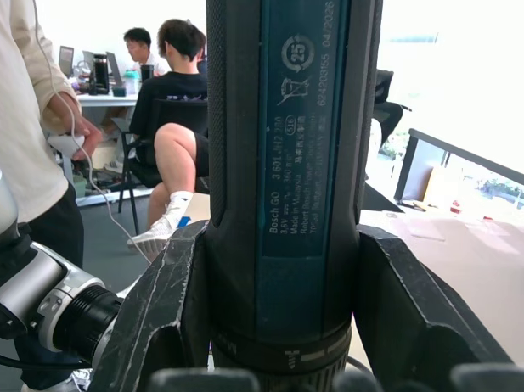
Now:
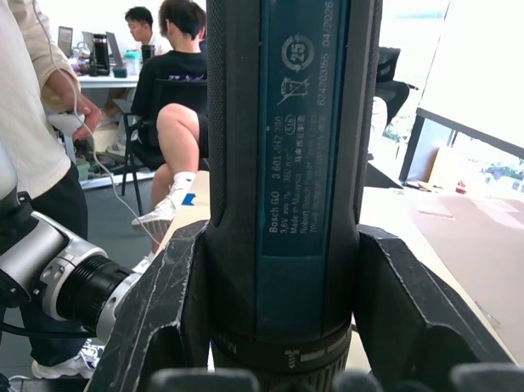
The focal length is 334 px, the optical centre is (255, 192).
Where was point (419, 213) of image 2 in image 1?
[412, 236]
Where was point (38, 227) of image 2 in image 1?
[37, 258]
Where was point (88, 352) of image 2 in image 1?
[80, 375]
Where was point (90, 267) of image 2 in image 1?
[88, 298]
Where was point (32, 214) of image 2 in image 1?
[31, 245]
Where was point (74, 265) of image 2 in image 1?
[71, 296]
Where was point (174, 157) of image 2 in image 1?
[171, 176]
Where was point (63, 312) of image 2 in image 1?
[59, 344]
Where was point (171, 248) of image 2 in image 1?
on the gripper
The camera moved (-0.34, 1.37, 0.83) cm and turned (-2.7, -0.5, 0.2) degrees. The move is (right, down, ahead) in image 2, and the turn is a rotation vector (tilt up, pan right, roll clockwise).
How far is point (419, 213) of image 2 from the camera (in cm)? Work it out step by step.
Same point in image 1: (412, 236)
Lens distortion: small
Corrected for the turn = (412, 236) rotated by (2.7, 0.5, -0.2) degrees = (415, 220)
Parallax in y = 220 - 213 = 7 px, too small to triangulate
Depth ≈ 59.0 cm
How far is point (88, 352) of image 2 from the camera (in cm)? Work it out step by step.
Same point in image 1: (80, 375)
Lens distortion: small
Corrected for the turn = (80, 375) rotated by (2.7, 0.5, -0.2) degrees = (88, 355)
Parallax in y = 355 - 352 = 3 px, too small to triangulate
Depth ≈ 101.5 cm
